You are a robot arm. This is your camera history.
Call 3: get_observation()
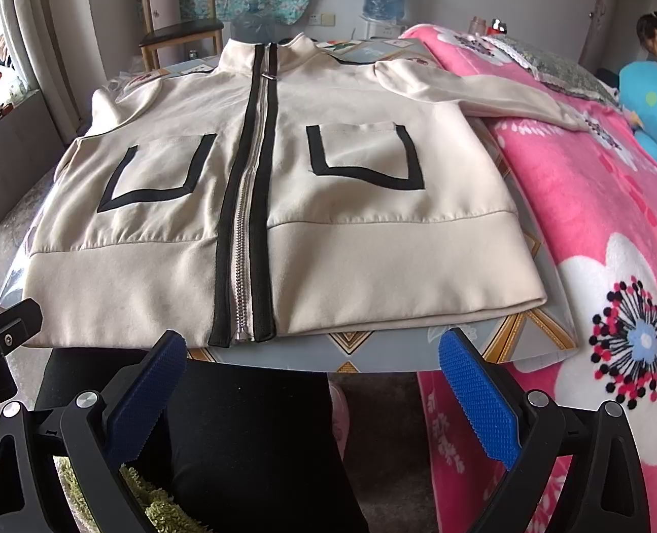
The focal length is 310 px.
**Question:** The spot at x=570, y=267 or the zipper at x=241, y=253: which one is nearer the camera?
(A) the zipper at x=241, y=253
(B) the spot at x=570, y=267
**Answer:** (A)

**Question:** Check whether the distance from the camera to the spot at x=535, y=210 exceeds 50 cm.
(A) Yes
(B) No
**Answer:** (B)

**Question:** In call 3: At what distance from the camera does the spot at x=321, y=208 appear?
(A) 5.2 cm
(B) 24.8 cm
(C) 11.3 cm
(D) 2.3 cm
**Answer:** (B)

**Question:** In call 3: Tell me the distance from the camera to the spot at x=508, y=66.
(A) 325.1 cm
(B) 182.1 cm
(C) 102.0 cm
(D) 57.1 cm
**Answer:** (D)

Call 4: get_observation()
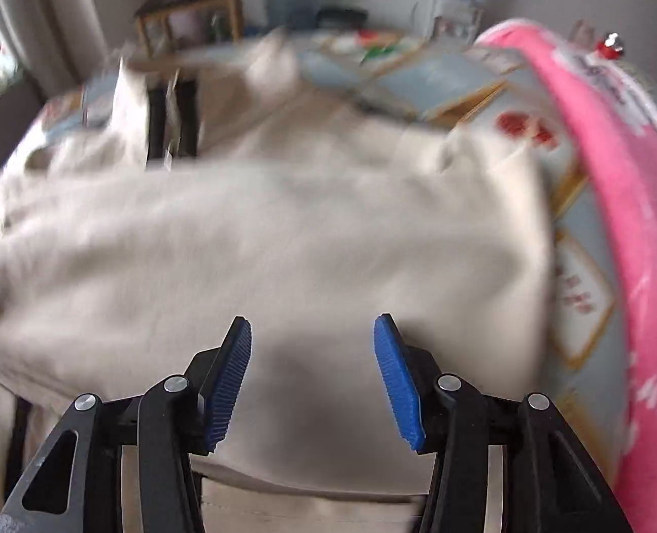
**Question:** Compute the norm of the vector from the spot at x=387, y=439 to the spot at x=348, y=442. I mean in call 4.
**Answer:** 1.6 cm

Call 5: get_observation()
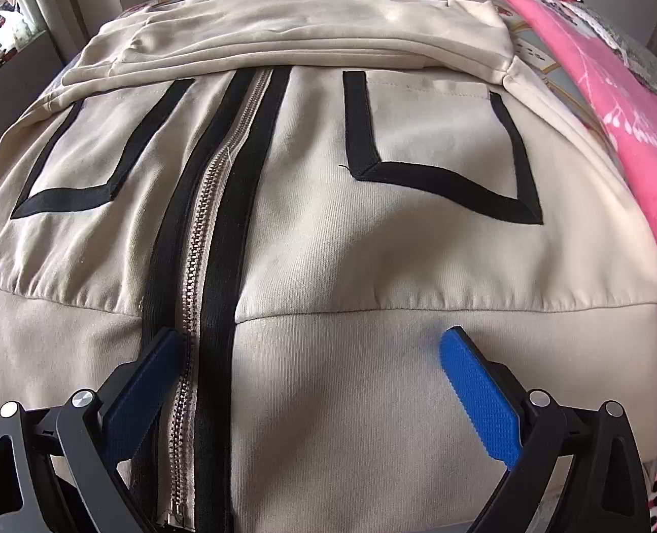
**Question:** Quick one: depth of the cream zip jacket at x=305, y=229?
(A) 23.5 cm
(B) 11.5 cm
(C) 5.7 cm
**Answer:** (B)

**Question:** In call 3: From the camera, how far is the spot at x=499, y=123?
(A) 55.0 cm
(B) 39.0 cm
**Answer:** (B)

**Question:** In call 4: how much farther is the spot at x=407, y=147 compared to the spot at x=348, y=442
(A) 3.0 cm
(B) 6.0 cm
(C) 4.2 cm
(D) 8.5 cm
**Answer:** (D)

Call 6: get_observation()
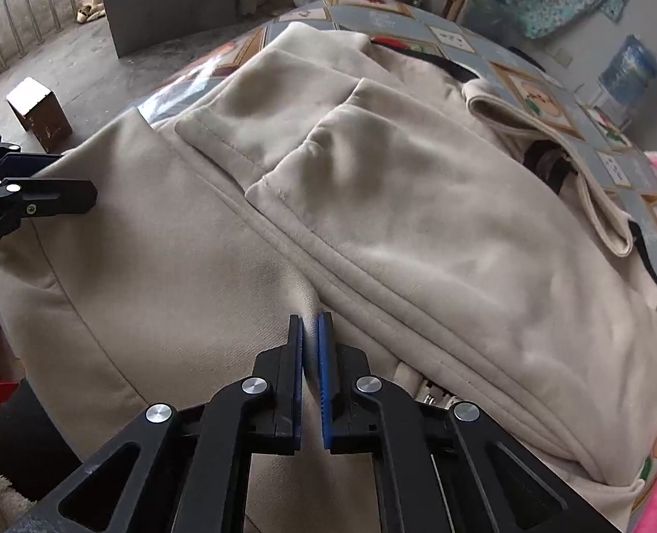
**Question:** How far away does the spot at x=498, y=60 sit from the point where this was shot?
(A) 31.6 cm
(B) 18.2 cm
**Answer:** (A)

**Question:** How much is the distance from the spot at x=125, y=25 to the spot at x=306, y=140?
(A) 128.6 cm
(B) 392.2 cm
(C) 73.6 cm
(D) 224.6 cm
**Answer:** (A)

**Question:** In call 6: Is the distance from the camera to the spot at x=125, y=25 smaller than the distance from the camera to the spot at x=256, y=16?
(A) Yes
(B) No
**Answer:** (A)

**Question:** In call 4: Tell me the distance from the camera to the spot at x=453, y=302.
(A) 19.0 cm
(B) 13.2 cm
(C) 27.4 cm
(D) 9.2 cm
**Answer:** (B)

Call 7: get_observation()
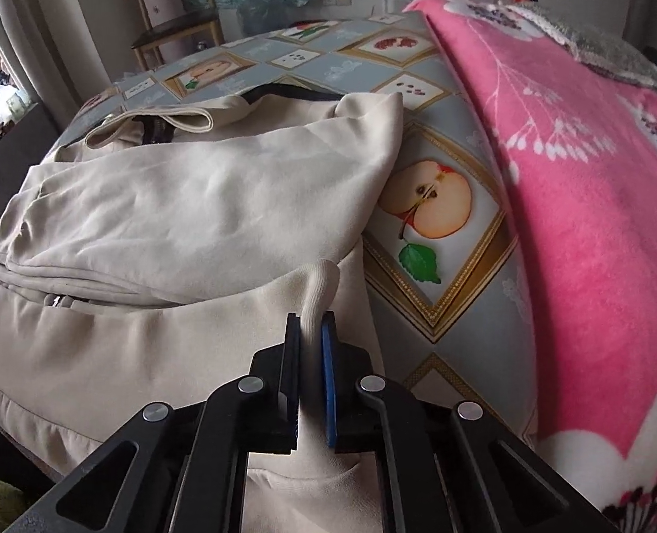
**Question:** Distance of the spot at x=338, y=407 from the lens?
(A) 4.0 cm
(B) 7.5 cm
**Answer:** (B)

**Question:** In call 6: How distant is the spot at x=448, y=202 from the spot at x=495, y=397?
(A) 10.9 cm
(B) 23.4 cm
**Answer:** (A)

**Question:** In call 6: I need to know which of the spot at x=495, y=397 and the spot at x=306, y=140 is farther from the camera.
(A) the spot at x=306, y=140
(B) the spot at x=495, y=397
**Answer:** (A)

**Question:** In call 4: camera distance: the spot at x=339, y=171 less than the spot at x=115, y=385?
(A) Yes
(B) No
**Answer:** (B)

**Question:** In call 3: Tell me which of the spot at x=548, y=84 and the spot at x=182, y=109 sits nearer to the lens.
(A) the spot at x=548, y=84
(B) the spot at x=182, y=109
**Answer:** (B)

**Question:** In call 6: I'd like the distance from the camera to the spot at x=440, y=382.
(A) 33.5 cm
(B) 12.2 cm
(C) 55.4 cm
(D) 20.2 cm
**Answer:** (B)

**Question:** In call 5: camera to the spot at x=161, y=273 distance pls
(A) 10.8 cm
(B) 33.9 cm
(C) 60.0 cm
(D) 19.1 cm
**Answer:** (A)

